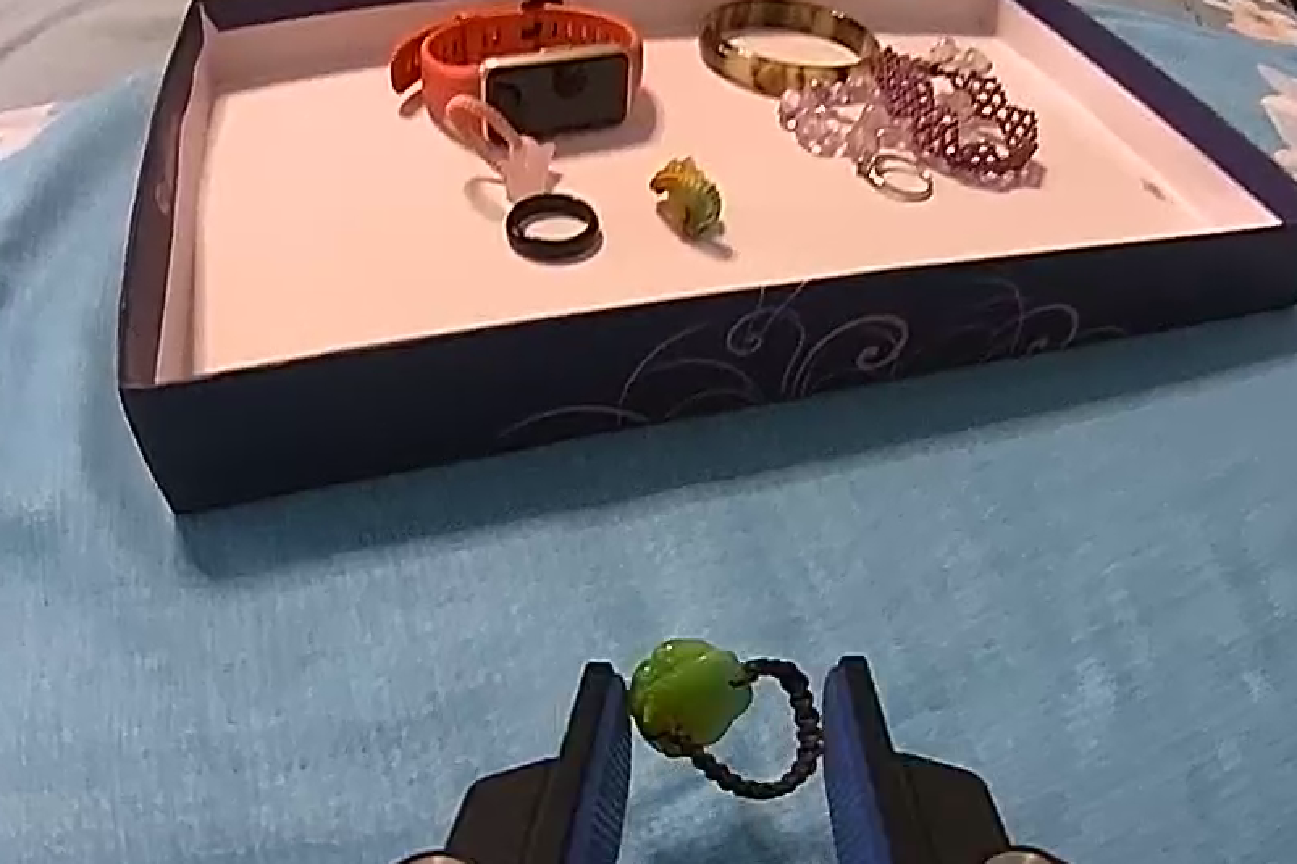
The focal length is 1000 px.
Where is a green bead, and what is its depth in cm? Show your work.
Pixel: (687, 692)
Opposite edges: (647, 655), (724, 732)
Span in pixels = √((724 − 647)² + (732 − 655)²) = 109 px
Real span ≈ 1.4 cm
Depth = focal length × real span ÷ span in pixels = 1000 × 1.4 ÷ 109 = 12.8 cm
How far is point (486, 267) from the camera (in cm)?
22.4
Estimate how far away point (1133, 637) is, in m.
0.173
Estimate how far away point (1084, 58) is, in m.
0.322
